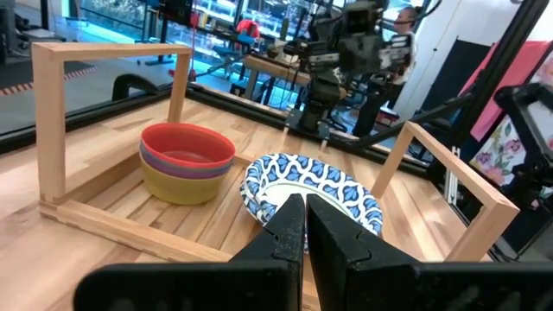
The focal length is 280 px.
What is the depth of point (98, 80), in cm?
314.6
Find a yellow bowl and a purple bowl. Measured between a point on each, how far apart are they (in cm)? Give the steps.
Yellow bowl: pixel (181, 191), depth: about 34.6 cm
Purple bowl: pixel (187, 173), depth: about 33.1 cm
Offset across the image: about 2.6 cm
Depth offset = 34.6 - 33.1 = 1.5 cm
Straight-line distance = sqrt(offset across the image^2 + depth offset^2) = sqrt(2.6^2 + 1.5^2) = 3.0 cm
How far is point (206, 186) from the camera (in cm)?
35.6
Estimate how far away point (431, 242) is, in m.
0.475
